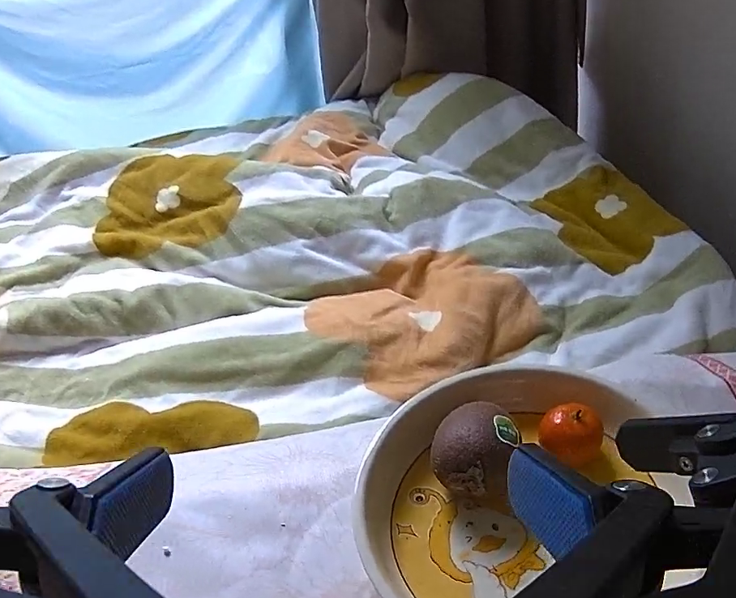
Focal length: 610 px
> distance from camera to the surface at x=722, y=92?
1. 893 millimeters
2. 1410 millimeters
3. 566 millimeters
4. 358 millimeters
1. 893 millimeters
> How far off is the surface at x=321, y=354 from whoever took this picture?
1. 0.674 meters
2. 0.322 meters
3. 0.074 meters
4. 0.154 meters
1. 0.674 meters
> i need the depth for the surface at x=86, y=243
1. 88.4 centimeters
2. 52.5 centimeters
1. 88.4 centimeters
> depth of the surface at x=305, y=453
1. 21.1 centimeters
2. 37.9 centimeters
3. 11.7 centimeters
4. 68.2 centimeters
2. 37.9 centimeters
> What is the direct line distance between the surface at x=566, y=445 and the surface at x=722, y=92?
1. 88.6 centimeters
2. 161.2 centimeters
1. 88.6 centimeters
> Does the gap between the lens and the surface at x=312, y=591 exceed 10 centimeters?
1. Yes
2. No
1. Yes
